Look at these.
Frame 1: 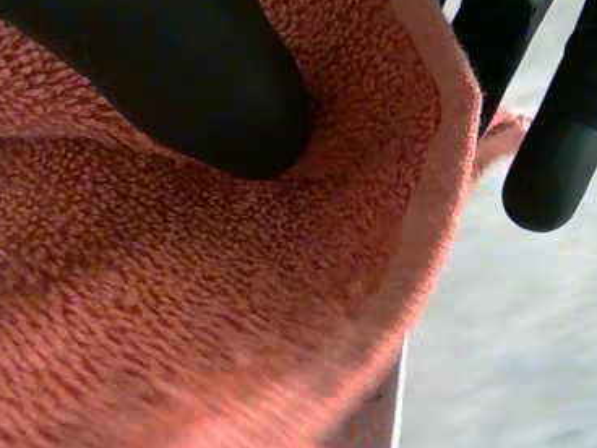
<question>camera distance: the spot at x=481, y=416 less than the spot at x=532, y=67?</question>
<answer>yep</answer>
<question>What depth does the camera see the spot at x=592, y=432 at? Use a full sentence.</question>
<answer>From the lens, the spot at x=592, y=432 is about 642 mm away.</answer>
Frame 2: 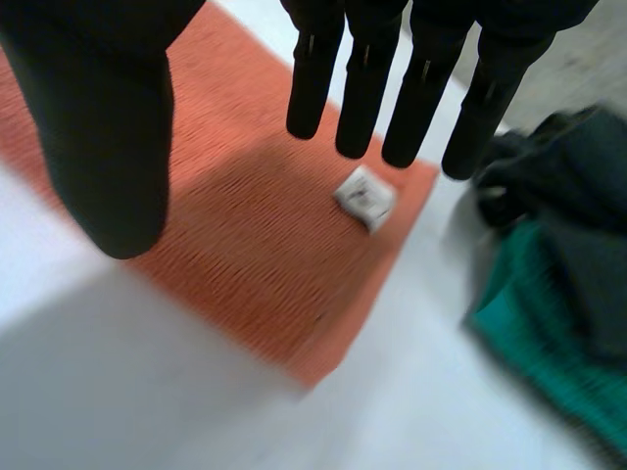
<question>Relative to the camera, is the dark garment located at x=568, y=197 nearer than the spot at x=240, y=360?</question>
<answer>nope</answer>
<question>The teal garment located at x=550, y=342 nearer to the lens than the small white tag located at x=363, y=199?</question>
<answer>yep</answer>
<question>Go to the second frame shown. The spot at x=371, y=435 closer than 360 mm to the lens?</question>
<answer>yep</answer>
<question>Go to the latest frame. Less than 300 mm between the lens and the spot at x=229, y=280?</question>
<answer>yep</answer>
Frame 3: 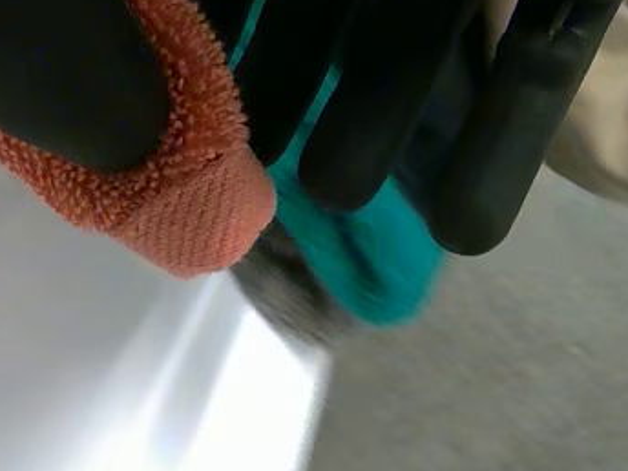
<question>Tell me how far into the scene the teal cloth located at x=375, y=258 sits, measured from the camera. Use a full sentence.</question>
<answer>Measured from the camera, the teal cloth located at x=375, y=258 is 223 mm away.</answer>
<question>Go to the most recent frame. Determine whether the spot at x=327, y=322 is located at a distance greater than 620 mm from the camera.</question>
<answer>nope</answer>
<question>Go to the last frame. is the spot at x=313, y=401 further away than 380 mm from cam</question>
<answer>nope</answer>
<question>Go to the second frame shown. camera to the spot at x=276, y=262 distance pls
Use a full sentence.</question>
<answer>Along the camera's viewing axis, the spot at x=276, y=262 is 183 mm out.</answer>
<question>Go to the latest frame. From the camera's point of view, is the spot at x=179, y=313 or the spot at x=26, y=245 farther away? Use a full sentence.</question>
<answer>Out of the spot at x=26, y=245 and the spot at x=179, y=313, the one further from the camera is the spot at x=179, y=313.</answer>
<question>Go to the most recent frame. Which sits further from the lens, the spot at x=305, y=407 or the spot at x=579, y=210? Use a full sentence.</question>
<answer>Between the spot at x=579, y=210 and the spot at x=305, y=407, the greater distance from the camera belongs to the spot at x=579, y=210.</answer>
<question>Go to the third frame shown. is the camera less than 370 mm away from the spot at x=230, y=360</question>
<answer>yep</answer>
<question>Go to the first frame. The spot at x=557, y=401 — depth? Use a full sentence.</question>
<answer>Seen from the camera, the spot at x=557, y=401 lies at a depth of 641 mm.</answer>
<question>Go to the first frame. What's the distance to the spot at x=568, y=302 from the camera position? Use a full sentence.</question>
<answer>The camera is separated from the spot at x=568, y=302 by 680 mm.</answer>
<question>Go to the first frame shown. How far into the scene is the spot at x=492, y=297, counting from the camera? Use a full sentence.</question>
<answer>From the lens, the spot at x=492, y=297 is about 653 mm away.</answer>
